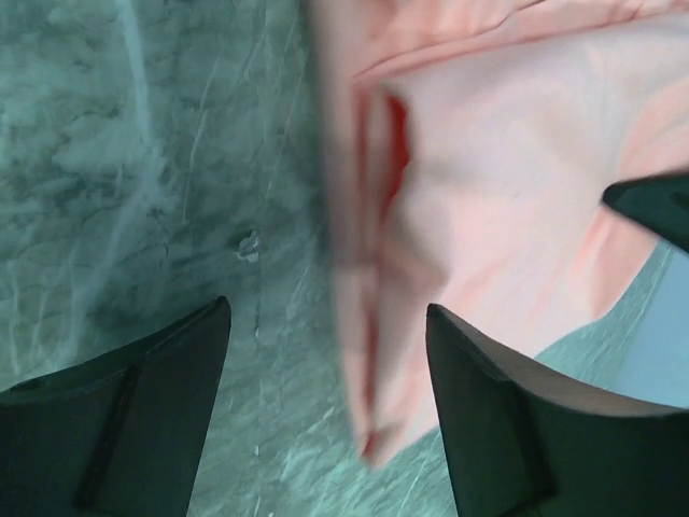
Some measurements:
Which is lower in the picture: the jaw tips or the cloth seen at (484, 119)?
the jaw tips
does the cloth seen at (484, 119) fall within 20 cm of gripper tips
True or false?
true
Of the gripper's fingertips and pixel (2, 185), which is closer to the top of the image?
pixel (2, 185)
